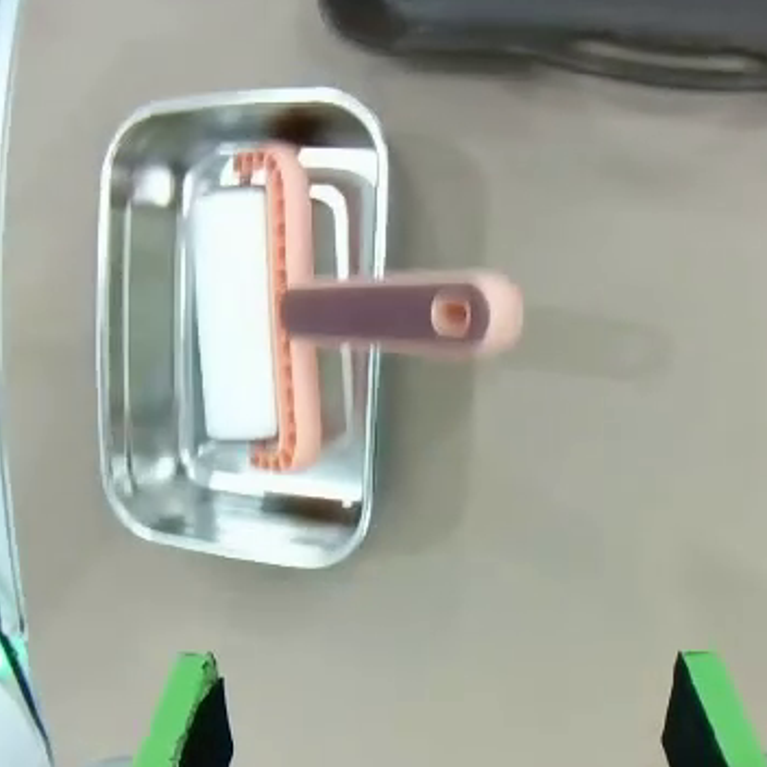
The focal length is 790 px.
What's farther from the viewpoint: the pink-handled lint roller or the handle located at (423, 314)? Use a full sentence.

Between the pink-handled lint roller and the handle located at (423, 314), the object deeper in the scene is the pink-handled lint roller.

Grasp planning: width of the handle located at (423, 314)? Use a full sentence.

The width across the handle located at (423, 314) works out to 24 mm.

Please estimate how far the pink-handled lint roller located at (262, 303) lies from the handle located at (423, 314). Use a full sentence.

Taking depth into account, the pink-handled lint roller located at (262, 303) and the handle located at (423, 314) are 97 mm apart.

